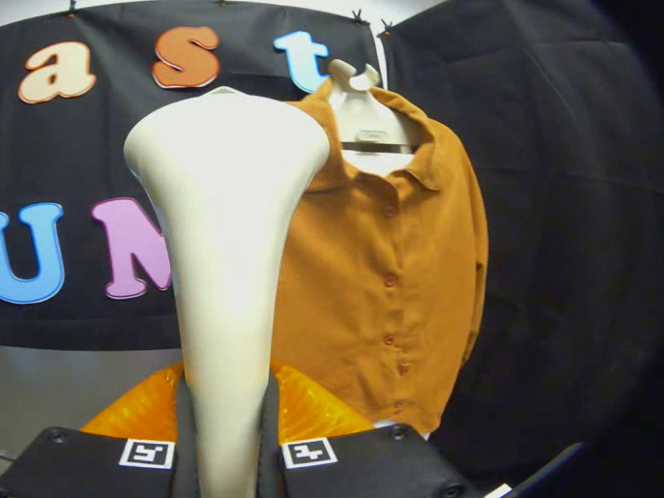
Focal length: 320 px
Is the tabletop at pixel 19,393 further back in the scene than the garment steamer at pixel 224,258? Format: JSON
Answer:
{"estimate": true}
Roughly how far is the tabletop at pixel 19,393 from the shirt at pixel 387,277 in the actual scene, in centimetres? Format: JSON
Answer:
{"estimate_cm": 57.6}
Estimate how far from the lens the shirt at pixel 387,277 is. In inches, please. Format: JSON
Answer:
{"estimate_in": 16.5}
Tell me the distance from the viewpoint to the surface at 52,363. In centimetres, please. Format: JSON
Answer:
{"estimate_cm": 34.3}
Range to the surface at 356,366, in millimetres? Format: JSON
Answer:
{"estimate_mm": 421}
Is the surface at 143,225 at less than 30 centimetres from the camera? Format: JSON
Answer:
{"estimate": false}
